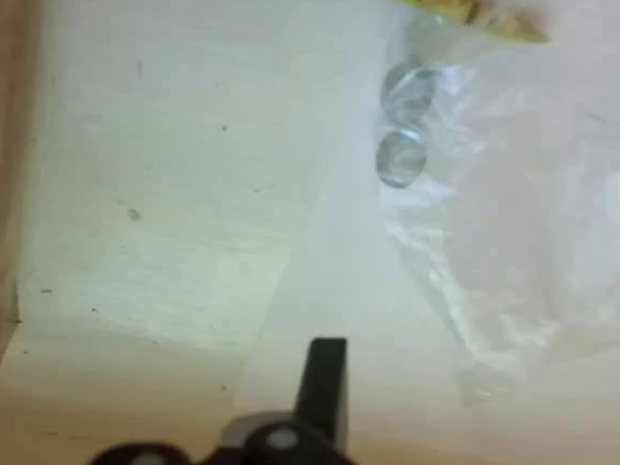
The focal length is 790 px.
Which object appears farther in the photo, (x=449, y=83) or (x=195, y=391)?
(x=195, y=391)

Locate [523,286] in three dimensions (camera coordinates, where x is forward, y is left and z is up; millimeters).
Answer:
(282, -78, -20)

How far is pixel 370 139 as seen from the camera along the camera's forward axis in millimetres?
252

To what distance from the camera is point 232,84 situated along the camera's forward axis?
0.790 feet

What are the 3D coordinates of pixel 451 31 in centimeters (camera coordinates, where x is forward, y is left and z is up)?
(23.6, -4.2, 5.9)

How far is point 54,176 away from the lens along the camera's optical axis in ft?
0.821

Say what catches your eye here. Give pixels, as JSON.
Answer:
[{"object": "clear plastic bag", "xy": [550, 213]}]

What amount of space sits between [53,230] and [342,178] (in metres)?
0.092

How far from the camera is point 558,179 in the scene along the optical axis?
0.862ft

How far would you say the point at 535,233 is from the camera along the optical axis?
27.2 cm

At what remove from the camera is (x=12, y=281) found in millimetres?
254

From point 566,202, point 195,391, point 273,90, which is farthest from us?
point 195,391

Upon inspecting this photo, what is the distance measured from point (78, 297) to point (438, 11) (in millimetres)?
148

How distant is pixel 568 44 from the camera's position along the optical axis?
0.790ft

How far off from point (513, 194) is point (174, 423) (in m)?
0.151

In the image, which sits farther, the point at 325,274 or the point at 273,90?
the point at 325,274

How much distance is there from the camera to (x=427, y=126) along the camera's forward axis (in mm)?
250

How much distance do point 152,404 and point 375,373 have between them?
0.083 m
